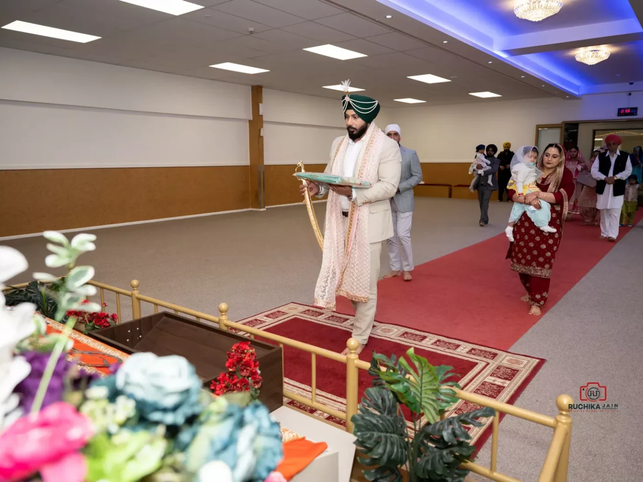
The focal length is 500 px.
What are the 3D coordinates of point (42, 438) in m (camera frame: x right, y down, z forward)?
(-0.25, 0.18, 0.45)

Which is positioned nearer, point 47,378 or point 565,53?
point 47,378

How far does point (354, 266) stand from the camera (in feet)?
10.4

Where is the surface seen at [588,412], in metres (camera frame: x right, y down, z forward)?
(1.39, 0.89, 2.59)

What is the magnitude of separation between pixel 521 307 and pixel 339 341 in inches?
70.6

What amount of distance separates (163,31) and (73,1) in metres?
1.34

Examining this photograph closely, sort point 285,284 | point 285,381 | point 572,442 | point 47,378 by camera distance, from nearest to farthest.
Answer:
point 47,378
point 572,442
point 285,381
point 285,284

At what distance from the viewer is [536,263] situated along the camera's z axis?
4.01 m

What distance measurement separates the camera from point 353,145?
3250 millimetres

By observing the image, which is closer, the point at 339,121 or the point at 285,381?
the point at 285,381

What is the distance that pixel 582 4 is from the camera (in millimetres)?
6626

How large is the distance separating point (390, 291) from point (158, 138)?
6.82 meters

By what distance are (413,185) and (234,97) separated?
22.9ft

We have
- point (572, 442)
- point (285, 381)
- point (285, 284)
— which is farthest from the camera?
point (285, 284)

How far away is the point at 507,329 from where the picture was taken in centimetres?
379

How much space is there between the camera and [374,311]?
3.27 m

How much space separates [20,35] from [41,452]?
7.88 meters

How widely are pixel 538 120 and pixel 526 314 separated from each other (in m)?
11.5

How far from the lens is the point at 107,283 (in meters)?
5.10

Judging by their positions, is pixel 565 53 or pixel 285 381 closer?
pixel 285 381

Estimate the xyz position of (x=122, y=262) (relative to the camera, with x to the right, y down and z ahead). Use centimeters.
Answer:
(-245, 26, 614)

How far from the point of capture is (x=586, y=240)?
762cm

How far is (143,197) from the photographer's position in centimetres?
970
